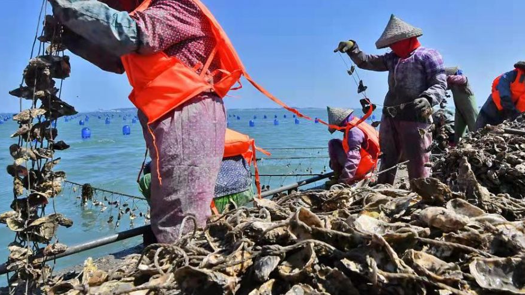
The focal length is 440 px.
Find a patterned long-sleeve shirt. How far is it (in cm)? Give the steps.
Pixel: (136, 29)
Edge pixels: (55, 16), (212, 36)
Size in pixels = sqrt((212 - 55)**2 + (36 - 16)**2) = 158 px
True size ~ 70.5 cm
Distance = focal length * true size / size in pixels = 440 * 70.5 / 158 = 196.3 cm
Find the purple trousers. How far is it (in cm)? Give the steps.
Pixel: (185, 163)
Edge pixels: (167, 243), (199, 95)
Size in pixels = sqrt((199 - 167)**2 + (243 - 95)**2) = 151 px
True size ~ 70.6 cm
Distance = focal length * true size / size in pixels = 440 * 70.6 / 151 = 205.7 cm
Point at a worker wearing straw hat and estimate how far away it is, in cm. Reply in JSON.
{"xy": [159, 72], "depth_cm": 202.2}
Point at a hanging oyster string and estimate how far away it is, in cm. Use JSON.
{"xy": [38, 159], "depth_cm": 176.0}
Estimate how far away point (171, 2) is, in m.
2.039
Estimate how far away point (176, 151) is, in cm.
203.0
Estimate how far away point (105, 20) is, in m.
1.815
